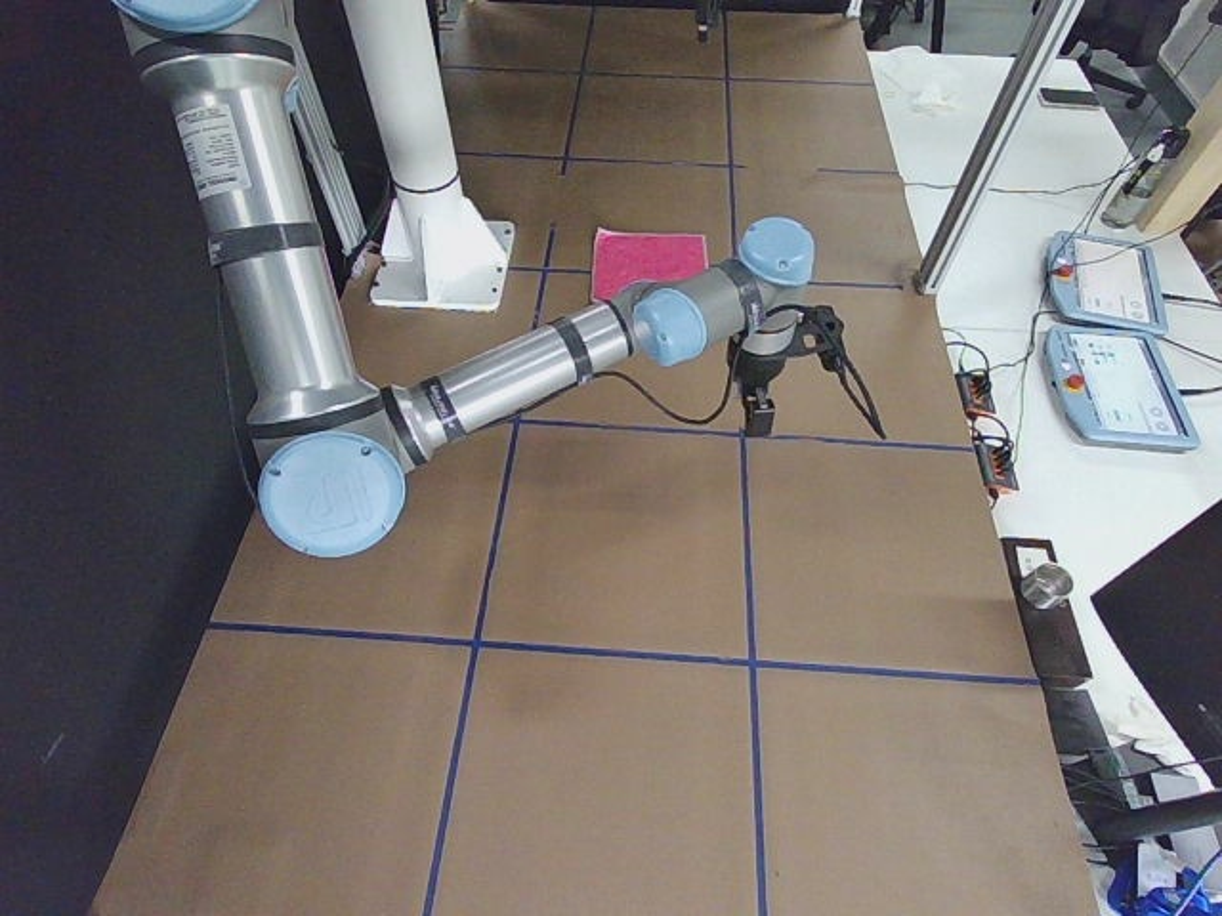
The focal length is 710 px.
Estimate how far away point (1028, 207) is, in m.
1.778
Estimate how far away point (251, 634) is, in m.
1.032
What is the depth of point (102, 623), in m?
0.943
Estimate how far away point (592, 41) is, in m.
2.054
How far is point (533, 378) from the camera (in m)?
0.797
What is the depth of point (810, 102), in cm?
186.6
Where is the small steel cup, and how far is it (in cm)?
(1047, 584), 109.6 cm
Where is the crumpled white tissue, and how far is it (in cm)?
(925, 102), 204.0 cm
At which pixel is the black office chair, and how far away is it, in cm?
(1123, 39), 298.3 cm
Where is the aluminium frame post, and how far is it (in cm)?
(1028, 84), 107.2 cm
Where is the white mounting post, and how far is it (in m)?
(438, 250), 1.360 m
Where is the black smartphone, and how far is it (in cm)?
(1058, 96), 204.8 cm
